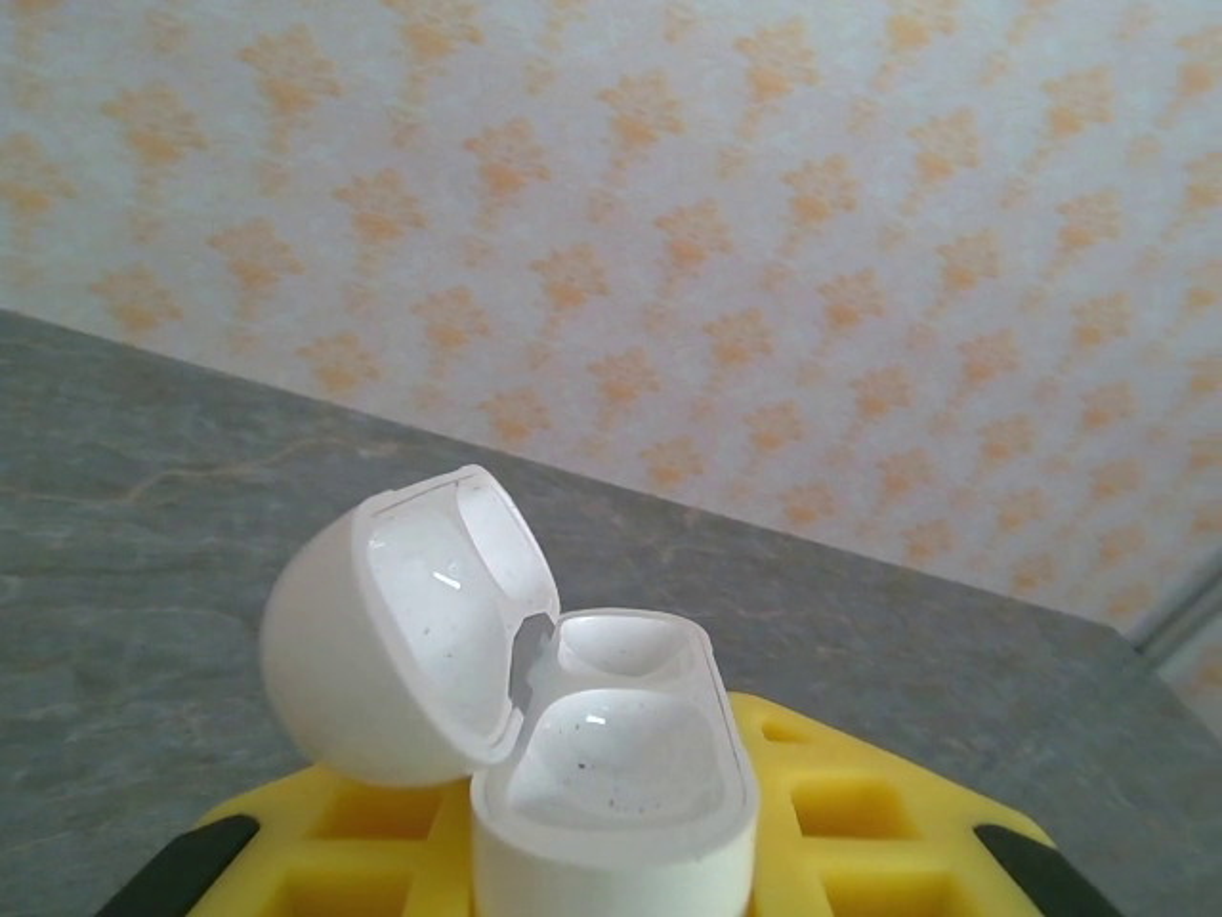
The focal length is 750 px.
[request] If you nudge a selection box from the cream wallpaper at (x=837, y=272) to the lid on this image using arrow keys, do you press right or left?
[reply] left
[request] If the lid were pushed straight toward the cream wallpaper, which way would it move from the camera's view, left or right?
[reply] right
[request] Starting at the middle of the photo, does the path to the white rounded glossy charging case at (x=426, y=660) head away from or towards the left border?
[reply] towards
